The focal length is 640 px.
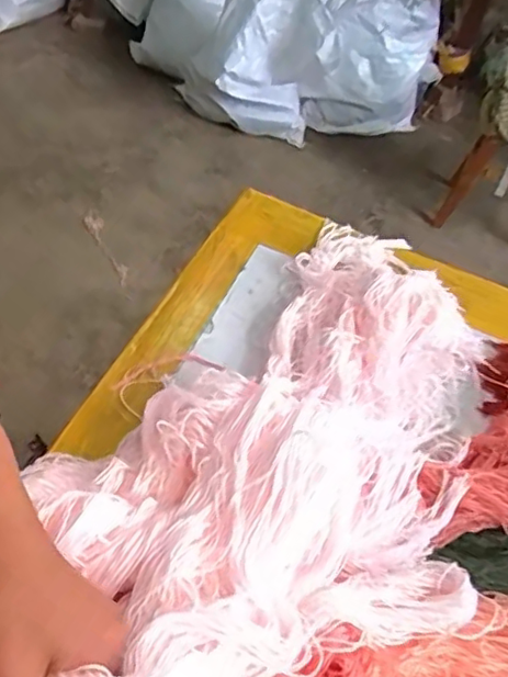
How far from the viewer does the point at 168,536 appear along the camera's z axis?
393mm

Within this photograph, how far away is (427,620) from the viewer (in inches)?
16.28

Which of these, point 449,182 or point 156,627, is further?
point 449,182

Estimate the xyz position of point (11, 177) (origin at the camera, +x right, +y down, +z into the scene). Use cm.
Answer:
(-70.8, -47.1, 181.6)

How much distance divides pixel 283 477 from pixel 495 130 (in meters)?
1.350

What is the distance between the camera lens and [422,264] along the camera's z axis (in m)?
0.671

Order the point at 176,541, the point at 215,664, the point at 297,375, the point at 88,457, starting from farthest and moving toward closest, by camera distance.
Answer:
the point at 297,375 > the point at 88,457 > the point at 176,541 > the point at 215,664

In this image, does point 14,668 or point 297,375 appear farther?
point 297,375

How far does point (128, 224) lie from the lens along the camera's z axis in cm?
162.6

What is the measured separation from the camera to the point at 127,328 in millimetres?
1420

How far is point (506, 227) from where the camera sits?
73.63 inches

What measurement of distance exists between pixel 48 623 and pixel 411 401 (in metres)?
0.342

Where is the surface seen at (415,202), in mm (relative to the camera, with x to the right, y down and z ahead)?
(456, -389, 1867)

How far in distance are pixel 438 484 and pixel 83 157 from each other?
1727 millimetres

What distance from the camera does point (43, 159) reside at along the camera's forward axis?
75.94 inches

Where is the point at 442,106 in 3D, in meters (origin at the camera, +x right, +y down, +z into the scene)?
(0.600, -0.742, 2.096)

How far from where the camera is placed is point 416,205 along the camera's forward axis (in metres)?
1.869

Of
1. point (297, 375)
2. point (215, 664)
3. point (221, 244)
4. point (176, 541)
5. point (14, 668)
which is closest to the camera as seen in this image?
point (14, 668)

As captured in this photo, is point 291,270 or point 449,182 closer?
point 291,270

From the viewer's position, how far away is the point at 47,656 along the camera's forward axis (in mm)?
300

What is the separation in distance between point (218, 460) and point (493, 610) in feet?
0.652

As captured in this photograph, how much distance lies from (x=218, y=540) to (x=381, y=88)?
1888mm

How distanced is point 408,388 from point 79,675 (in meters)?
0.347
